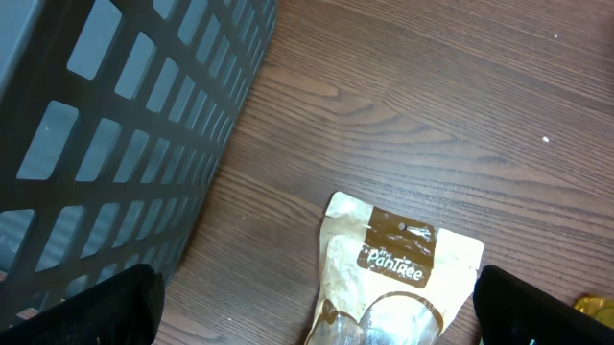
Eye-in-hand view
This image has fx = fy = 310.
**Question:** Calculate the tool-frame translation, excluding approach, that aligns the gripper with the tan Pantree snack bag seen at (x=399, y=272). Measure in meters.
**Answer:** You'd move 0.088m to the right and 0.145m down.

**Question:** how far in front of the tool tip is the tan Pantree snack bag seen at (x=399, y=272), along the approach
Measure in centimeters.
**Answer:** That'd be 15.5cm.

